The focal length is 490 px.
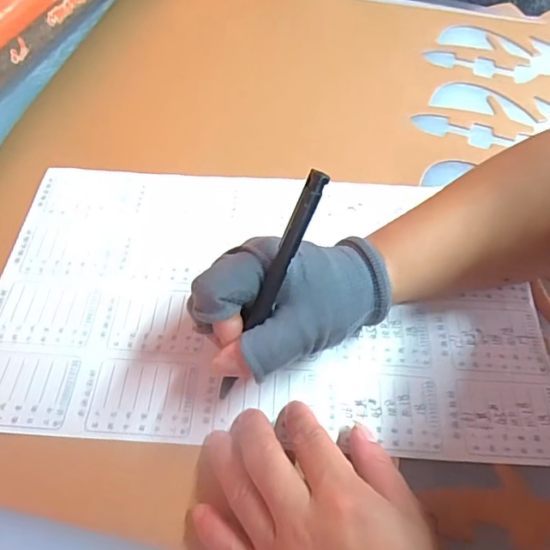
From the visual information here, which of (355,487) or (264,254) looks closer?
(355,487)

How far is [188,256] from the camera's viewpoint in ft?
1.089

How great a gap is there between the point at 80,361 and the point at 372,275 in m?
0.176

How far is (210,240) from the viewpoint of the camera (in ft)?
1.116

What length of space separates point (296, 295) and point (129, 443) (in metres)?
0.122

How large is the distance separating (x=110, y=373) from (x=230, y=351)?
3.51 inches

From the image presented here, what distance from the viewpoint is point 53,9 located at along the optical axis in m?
0.407

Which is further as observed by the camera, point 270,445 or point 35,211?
point 35,211

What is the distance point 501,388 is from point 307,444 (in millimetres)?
130

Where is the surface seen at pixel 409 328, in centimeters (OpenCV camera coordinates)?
(8.5, 3.4, 30.9)

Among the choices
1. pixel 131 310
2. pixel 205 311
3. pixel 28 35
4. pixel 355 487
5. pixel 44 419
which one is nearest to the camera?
pixel 355 487

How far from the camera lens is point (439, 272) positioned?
284 mm

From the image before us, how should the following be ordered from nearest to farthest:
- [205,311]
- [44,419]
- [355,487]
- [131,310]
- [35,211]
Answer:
1. [355,487]
2. [205,311]
3. [44,419]
4. [131,310]
5. [35,211]

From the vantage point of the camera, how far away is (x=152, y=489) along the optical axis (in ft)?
0.829

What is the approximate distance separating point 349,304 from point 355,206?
126 mm

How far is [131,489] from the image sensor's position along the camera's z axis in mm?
252

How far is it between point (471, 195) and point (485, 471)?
158mm

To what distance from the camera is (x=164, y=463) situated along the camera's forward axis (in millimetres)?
260

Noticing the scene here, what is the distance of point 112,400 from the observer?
0.909 ft

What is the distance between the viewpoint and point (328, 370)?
291mm

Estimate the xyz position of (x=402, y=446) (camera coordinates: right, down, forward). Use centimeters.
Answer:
(6.9, 9.4, 26.7)

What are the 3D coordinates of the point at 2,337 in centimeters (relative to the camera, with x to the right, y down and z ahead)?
(-16.4, 3.8, 29.6)

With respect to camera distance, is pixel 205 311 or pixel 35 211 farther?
pixel 35 211
